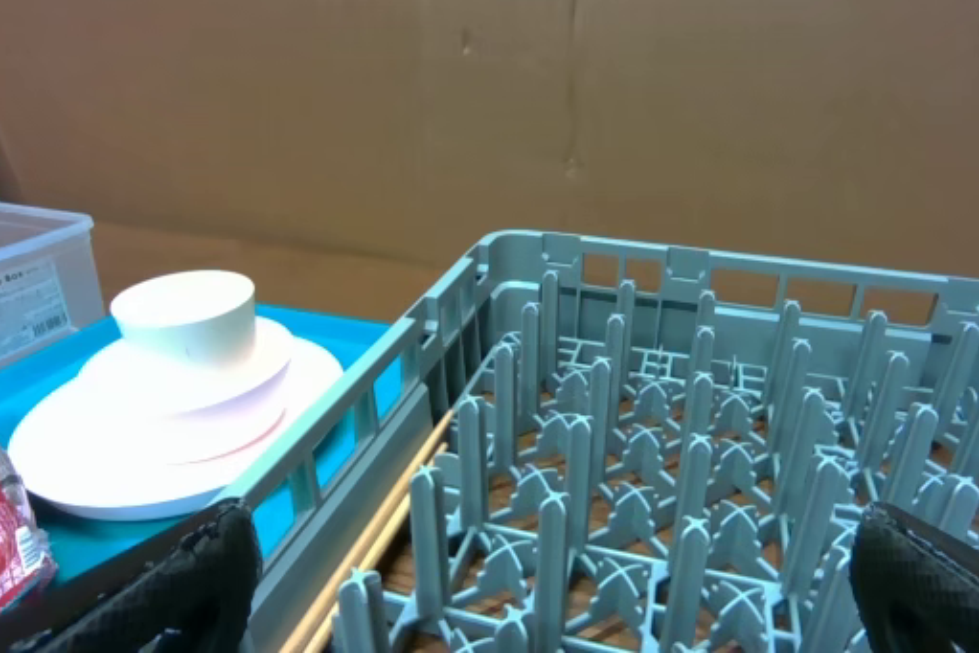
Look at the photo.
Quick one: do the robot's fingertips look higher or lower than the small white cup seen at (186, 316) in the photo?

In the photo, the robot's fingertips appear lower than the small white cup seen at (186, 316).

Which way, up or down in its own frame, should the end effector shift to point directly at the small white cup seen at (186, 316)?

For pointing at the small white cup seen at (186, 316), the required vertical shift in gripper coordinates is down.

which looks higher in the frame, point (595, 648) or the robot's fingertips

The robot's fingertips are higher in the frame.

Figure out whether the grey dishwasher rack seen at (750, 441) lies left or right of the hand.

The grey dishwasher rack seen at (750, 441) is positioned to the gripper's right.

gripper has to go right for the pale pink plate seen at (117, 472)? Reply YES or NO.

NO.

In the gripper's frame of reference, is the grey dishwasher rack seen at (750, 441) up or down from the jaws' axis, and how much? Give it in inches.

In the end effector's frame, the vertical correction needed to align with the grey dishwasher rack seen at (750, 441) is 6.8 inches down.

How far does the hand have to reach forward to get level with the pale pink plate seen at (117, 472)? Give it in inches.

Counting only the direction the gripper points, the pale pink plate seen at (117, 472) is ahead of the jaw tips by 8.1 inches.

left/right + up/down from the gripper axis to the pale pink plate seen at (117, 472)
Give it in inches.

The alignment correction needed for the pale pink plate seen at (117, 472) in the end effector's frame is 9.8 inches left and 6.3 inches down.

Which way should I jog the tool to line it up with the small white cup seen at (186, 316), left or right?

The side of the gripper that the small white cup seen at (186, 316) is on is the left.

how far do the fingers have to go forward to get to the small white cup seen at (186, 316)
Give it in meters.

The approach depth from the fingertips to the small white cup seen at (186, 316) is about 0.239 meters.

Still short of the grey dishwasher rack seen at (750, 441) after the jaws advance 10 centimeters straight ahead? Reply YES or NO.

YES.

